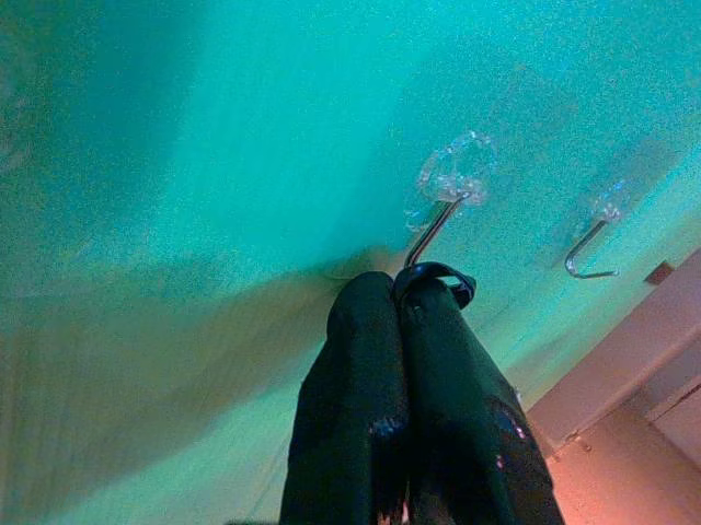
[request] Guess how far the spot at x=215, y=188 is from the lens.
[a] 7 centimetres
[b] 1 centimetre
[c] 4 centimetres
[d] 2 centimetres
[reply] [a]
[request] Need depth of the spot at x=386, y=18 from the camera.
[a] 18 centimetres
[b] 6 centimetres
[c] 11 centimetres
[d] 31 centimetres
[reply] [b]
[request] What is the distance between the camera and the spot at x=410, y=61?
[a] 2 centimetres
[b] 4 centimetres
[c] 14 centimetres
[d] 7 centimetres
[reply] [d]
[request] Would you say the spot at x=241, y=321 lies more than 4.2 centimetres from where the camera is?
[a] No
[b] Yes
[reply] [b]
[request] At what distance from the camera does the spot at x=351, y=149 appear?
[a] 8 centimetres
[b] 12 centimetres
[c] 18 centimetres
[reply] [a]
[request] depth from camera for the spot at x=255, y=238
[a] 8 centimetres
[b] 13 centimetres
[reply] [a]
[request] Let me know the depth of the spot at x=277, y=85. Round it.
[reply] 6 centimetres.
